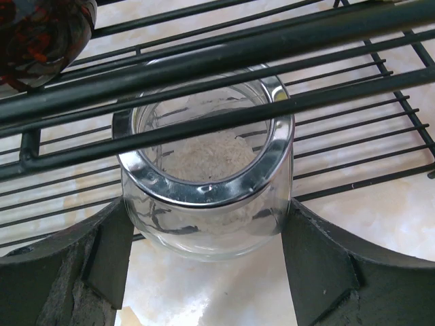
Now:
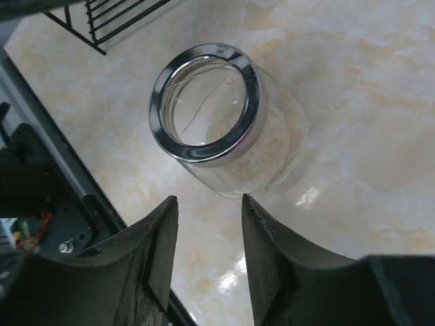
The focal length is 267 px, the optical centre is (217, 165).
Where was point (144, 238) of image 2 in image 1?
on the gripper
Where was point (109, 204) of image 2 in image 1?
out of view
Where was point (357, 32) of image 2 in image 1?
out of view
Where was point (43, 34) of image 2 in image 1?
out of view
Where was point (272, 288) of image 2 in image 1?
on the gripper
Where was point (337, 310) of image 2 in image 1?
on the gripper
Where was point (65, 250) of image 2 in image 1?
out of view
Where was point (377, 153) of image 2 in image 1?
out of view
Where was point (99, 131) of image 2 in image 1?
out of view
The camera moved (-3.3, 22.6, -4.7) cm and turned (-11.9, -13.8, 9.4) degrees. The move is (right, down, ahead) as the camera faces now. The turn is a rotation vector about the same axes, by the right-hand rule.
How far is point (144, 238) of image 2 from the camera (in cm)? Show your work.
Match in image 1: it moves with the camera, so can't triangulate
Depth ≈ 8.7 cm
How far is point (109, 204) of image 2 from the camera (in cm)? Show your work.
Match in image 1: out of view, so can't triangulate
Depth ≈ 29.0 cm
